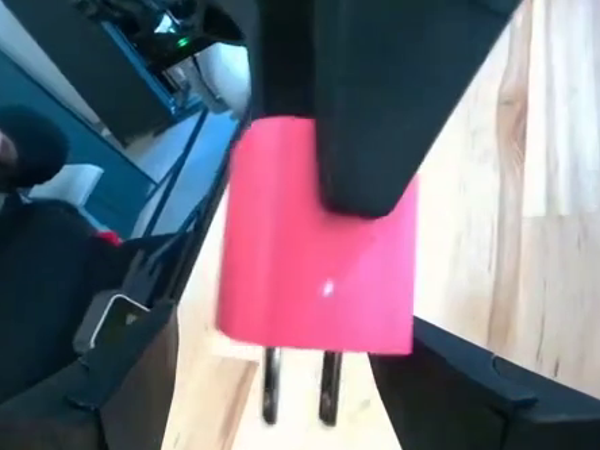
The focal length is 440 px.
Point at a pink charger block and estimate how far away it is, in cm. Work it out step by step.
Location: (318, 265)
Endpoints: (225, 228), (414, 240)
Apparent size = √((414 - 225)² + (240 - 228)²) = 189 px
True size ≈ 3.3 cm
Depth = focal length · true size / apparent size = 440 · 3.3 / 189 = 7.7 cm
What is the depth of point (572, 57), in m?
0.24
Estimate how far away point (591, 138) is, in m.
0.21
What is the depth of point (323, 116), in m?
0.07
